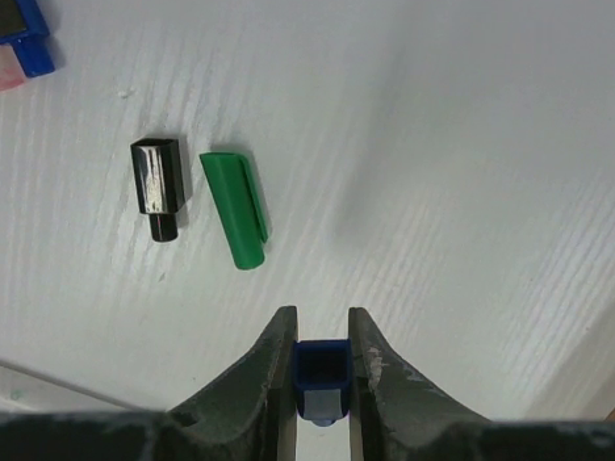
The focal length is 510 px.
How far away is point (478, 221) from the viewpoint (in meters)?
0.18

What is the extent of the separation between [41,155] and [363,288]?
121 millimetres

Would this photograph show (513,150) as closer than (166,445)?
No

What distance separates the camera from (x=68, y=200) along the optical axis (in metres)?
0.18

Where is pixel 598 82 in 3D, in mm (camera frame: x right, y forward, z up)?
(94, 162, 48)

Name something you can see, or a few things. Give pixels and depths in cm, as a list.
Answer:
- black cap (157, 185): 16.9 cm
- small blue cap (322, 378): 12.1 cm
- green cap (234, 209): 17.1 cm

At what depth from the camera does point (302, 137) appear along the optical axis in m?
0.17

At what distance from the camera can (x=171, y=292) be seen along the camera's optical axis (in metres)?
0.19

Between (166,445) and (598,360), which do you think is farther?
(598,360)

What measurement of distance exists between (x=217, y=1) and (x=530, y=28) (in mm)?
96

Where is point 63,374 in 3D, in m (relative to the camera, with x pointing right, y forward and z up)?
(-0.098, 0.207, -0.058)

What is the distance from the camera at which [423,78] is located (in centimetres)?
16.4

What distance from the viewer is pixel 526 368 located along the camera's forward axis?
20.0 centimetres

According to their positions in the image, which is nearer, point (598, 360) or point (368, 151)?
point (368, 151)

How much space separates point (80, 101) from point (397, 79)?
0.336 ft

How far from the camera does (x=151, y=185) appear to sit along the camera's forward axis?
0.17 meters

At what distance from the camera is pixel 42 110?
172mm
